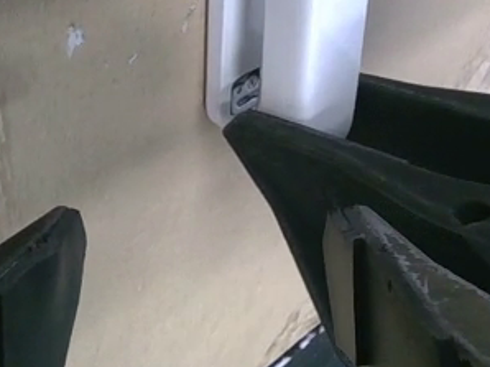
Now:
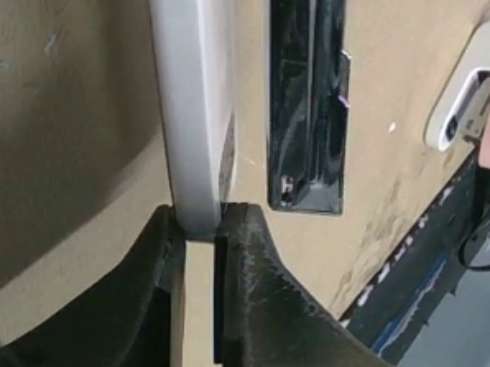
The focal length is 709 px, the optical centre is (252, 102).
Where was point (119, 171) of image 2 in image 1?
[151, 159]
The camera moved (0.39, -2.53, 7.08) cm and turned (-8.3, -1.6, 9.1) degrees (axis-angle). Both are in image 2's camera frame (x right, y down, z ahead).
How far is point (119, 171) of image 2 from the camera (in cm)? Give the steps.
In image 1: (151, 159)
Lens distortion: small
Without the rotation = (151, 159) rotated by (8.3, 1.6, -9.1) degrees = (173, 70)
Shift in y = 70 − 171 = -101 px
Pixels from centre = 70 − 102 = -32 px
Depth = (focal length × move down − pixels from centre × move ahead) / shift = (709 × (-2.53) − (-32) × 7.08) / (-101) = (-1793.77 − (-226.56)) / (-101) = -1567.21 / (-101) = 15.5 cm
